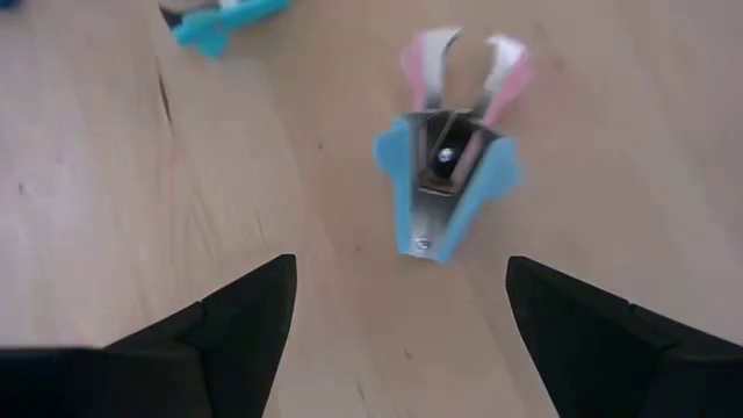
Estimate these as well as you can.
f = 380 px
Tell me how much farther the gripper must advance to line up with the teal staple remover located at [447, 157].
4.0 cm

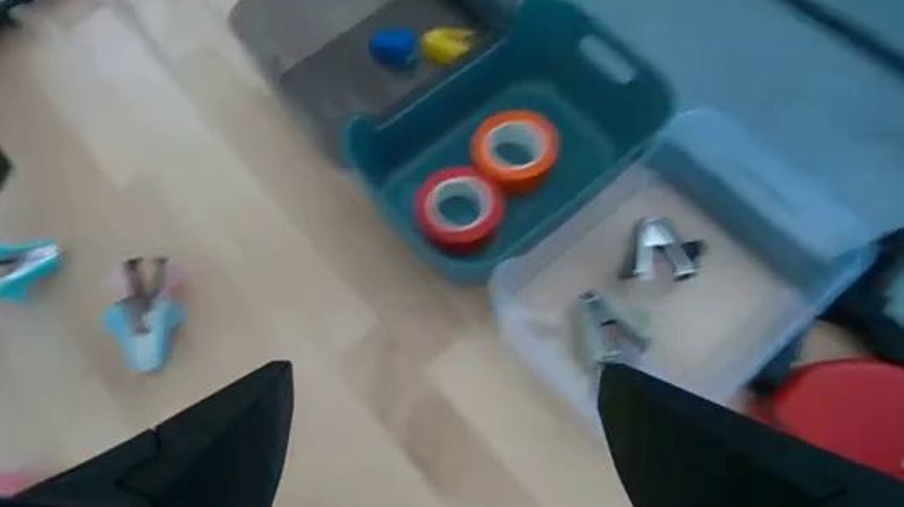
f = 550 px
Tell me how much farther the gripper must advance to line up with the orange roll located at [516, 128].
34.3 cm

